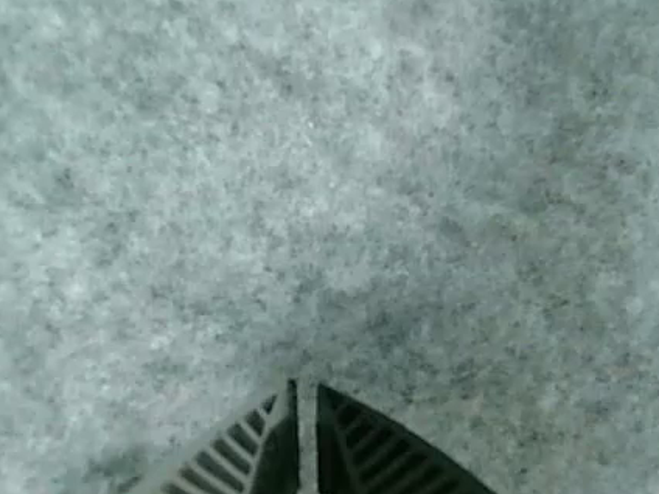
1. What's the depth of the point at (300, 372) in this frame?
~5.3in.
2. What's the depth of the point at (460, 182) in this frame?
~5.2in.
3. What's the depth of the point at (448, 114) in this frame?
~5.1in.
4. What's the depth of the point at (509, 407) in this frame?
~5.7in.
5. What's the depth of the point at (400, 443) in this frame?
~4.1in.
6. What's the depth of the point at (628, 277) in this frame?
~5.7in.
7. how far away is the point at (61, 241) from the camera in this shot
~4.9in.
